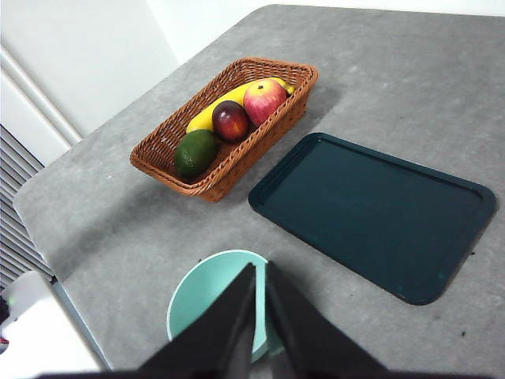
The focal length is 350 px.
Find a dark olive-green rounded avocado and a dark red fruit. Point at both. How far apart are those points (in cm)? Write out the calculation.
Dark olive-green rounded avocado: pixel (195, 152), depth ≈ 53.6 cm
Dark red fruit: pixel (230, 120), depth ≈ 55.1 cm
Difference in the image plane ≈ 7.4 cm
Depth difference = 55.1 - 53.6 = 1.5 cm
Straight-line distance = sqrt(difference in the image plane^2 + depth difference^2) = sqrt(7.4^2 + 1.5^2) = 7.6 cm
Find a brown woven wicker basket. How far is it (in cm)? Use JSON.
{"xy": [268, 138], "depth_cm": 54.0}
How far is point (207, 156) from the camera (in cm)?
54.9
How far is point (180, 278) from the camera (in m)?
0.456
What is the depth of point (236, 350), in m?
0.080
